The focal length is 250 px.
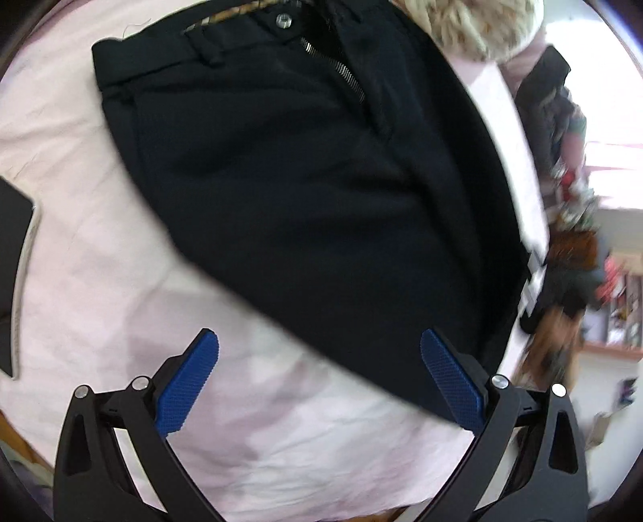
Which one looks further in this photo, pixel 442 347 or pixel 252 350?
pixel 252 350

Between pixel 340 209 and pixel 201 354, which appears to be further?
pixel 340 209

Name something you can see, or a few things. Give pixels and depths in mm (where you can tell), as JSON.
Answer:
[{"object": "pale case", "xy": [21, 277]}, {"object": "fluffy cream cushion", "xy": [475, 28]}, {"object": "pale pink bed sheet", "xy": [281, 433], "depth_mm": 188}]

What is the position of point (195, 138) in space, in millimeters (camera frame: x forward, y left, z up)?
(134, 83, 82)

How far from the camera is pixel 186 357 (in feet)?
0.262

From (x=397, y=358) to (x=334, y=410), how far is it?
9.3 centimetres

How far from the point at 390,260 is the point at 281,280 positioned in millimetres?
110

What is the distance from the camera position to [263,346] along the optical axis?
17.3 cm

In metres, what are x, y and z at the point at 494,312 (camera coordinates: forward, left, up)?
(0.312, -0.272, -0.078)

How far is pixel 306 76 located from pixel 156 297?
207 mm

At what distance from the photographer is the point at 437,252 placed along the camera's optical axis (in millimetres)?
275

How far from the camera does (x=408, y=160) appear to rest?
237 millimetres

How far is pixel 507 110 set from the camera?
52.7cm

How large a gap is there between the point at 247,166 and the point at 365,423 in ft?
0.966

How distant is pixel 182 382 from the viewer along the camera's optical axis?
0.071 meters

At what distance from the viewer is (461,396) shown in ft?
0.217

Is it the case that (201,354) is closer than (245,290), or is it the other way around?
(201,354)

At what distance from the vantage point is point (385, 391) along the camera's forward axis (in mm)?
259
